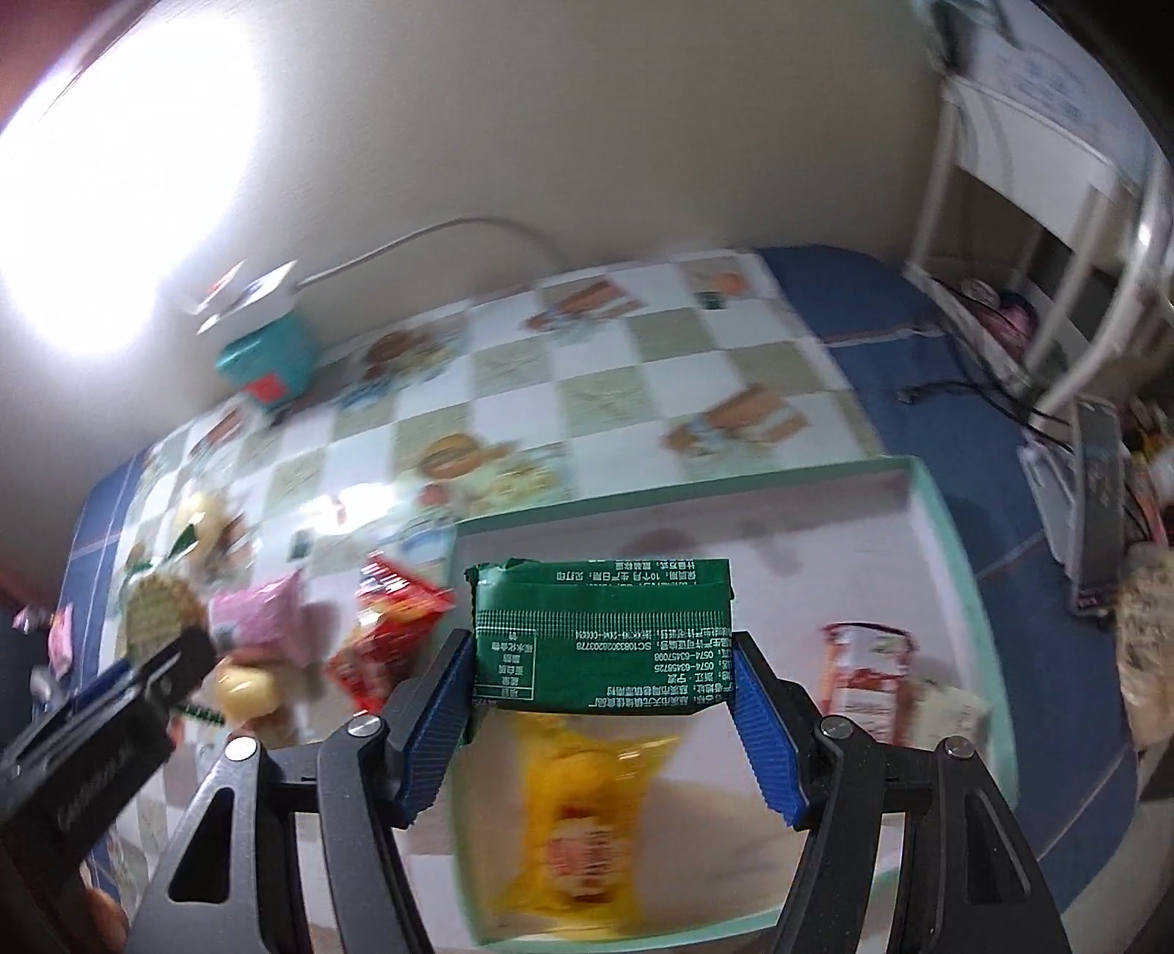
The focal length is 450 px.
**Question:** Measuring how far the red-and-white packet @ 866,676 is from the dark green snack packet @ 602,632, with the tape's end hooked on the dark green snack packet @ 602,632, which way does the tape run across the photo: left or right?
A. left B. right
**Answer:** B

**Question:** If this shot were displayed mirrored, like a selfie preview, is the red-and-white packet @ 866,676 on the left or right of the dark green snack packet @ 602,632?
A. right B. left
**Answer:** B

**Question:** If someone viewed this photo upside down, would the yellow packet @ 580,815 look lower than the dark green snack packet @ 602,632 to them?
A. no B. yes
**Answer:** A

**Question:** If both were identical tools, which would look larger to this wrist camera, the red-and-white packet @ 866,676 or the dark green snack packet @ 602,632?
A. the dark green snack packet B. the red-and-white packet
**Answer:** A

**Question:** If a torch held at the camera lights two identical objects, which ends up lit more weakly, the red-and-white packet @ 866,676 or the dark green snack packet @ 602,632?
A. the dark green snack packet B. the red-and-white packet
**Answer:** B

